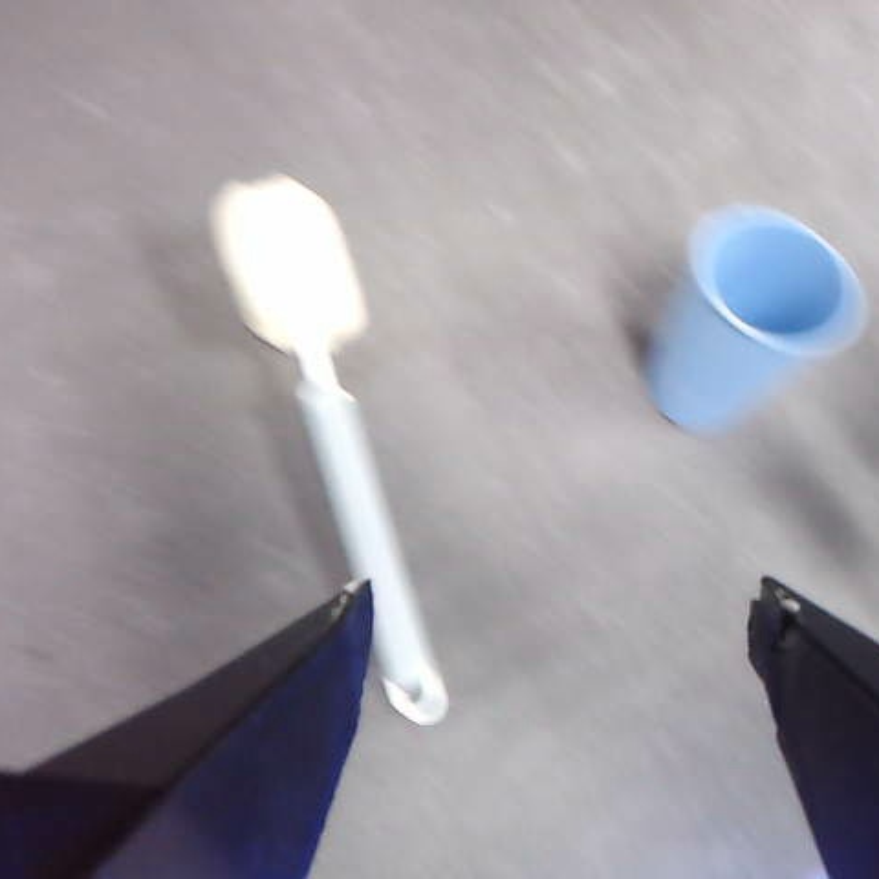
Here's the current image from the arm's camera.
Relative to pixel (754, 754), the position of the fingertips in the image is higher.
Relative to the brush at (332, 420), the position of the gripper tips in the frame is lower.
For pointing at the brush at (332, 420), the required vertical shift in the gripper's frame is down.
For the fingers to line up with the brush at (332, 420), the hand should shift 11 cm to the left.
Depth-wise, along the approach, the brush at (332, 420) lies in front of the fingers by 27 cm.
